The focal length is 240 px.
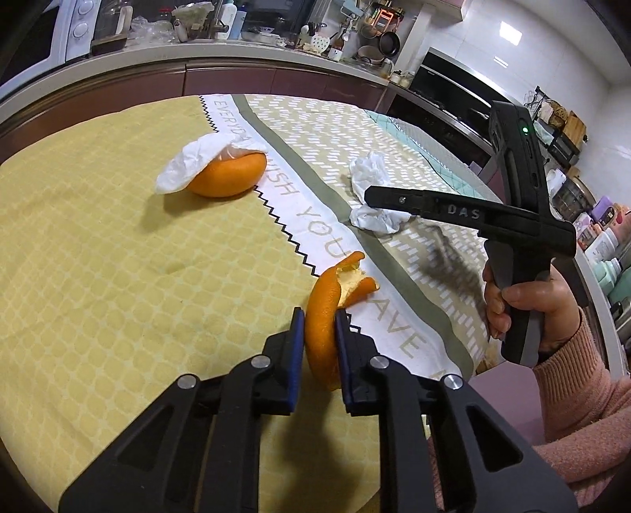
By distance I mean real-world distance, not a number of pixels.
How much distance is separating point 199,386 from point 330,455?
7.1cm

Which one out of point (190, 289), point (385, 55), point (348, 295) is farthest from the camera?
point (385, 55)

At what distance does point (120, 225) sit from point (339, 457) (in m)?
0.186

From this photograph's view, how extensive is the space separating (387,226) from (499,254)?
10.2 cm

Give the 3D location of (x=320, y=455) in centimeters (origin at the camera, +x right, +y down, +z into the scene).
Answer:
(0.1, 9.3, 8.4)

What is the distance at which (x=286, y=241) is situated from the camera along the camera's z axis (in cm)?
16.3

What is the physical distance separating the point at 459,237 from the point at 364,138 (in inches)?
8.72

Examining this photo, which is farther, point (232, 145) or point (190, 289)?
point (232, 145)

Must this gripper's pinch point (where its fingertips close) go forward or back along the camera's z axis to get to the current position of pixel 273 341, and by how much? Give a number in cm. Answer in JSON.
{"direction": "back", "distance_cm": 3.6}

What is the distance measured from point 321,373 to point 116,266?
12.7cm

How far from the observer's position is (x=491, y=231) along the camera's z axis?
120 millimetres

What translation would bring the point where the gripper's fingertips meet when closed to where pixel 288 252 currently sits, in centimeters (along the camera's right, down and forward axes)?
(-1.9, -3.7, 2.7)

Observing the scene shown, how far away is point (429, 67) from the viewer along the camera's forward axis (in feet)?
4.641

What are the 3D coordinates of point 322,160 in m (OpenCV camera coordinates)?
(0.005, -0.107, 0.259)

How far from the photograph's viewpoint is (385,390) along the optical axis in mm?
66

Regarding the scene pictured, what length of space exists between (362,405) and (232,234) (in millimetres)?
126

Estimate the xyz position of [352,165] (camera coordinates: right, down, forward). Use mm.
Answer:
(37, -96, 248)

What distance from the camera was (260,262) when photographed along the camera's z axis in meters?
0.145

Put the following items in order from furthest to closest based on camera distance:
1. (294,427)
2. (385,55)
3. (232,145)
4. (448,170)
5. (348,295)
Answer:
(385,55) > (448,170) > (232,145) > (348,295) > (294,427)

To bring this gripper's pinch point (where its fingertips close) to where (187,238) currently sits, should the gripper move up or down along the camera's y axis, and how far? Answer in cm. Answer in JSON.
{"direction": "up", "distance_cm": 4.5}

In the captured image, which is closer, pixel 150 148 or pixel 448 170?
pixel 150 148

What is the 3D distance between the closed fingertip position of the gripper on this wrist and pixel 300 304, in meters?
0.013

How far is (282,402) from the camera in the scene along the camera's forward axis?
65 millimetres

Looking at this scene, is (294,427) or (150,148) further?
(150,148)

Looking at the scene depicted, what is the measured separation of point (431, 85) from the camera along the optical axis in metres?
1.477

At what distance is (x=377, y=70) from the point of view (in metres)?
1.558

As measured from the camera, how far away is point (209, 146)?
0.146 meters
